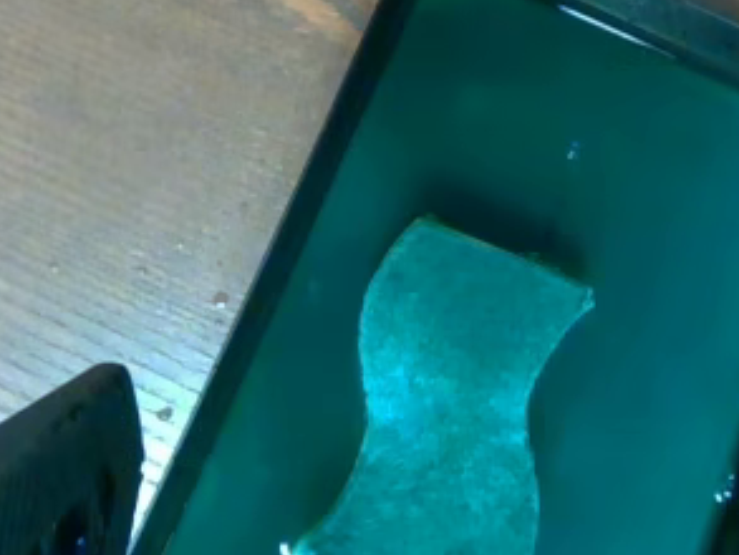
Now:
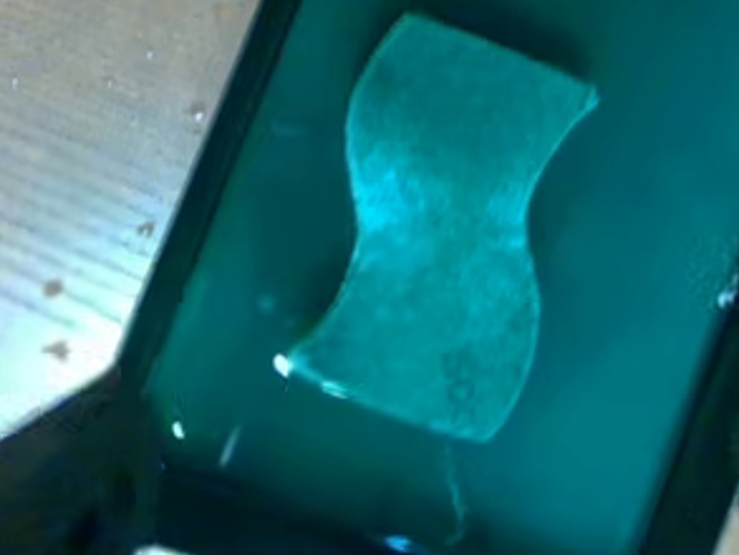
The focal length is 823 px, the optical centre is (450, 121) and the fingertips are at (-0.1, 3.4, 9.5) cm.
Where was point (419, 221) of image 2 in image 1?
[424, 417]
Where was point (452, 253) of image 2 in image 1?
[455, 449]
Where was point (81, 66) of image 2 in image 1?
[117, 256]
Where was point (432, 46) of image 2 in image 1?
[440, 251]
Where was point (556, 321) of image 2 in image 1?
[556, 518]
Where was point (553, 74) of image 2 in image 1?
[552, 277]
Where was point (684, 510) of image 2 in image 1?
out of view
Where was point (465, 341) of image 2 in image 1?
[466, 539]
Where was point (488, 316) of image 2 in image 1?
[488, 513]
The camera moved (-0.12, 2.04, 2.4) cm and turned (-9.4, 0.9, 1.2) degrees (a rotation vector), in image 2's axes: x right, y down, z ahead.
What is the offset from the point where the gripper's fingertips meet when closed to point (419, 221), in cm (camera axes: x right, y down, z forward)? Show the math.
Match in image 1: (424, 417)
Lens distortion: small
With the camera's turn undone = (424, 417) rotated by (9.4, -0.9, -1.2) degrees = (417, 272)
Parallax in y = 272 - 221 = 51 px
Pixels from centre = 272 - 121 = 151 px
Depth = (focal length * move down - pixels from centre * move ahead) / parallax = (823 * 2.04 - 151 * 2.4) / 51 = (1678.92 - 362.4) / 51 = 1316.52 / 51 = 25.8 cm
Right of the camera = (x - centre x) * depth / focal length = (419 - 450) * 25.8 / 823 = -1.0 cm
Down from the camera = (y - centre y) * depth / focal length = (221 - 121) * 25.8 / 823 = 3.1 cm
Offset = (right, down, depth) - fingertips = (-1.0, 3.1, 25.8) - (-0.1, 3.4, 9.5) = (-0.9, -0.3, 16.3) cm
If I closed now, would that point be between the fingertips? no
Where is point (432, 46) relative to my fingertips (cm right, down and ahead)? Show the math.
Match in image 1: (440, 251)
Lens distortion: small
With the camera's turn undone = (440, 251) rotated by (9.4, -0.9, -1.2) degrees = (429, 115)
Parallax in y = 115 - 46 = 69 px
Pixels from centre = 115 - 121 = -6 px
Depth = (focal length * move down - pixels from centre * move ahead) / parallax = (823 * 2.04 - (-6) * 2.4) / 69 = (1678.92 - (-14.4)) / 69 = 1693.32 / 69 = 24.5 cm
Right of the camera = (x - centre x) * depth / focal length = (432 - 450) * 24.5 / 823 = -0.5 cm
Down from the camera = (y - centre y) * depth / focal length = (46 - 121) * 24.5 / 823 = -2.2 cm
Offset = (right, down, depth) - fingertips = (-0.5, -2.2, 24.5) - (-0.1, 3.4, 9.5) = (-0.4, -5.6, 15.0) cm
If I closed now, would that point be between the fingertips? no
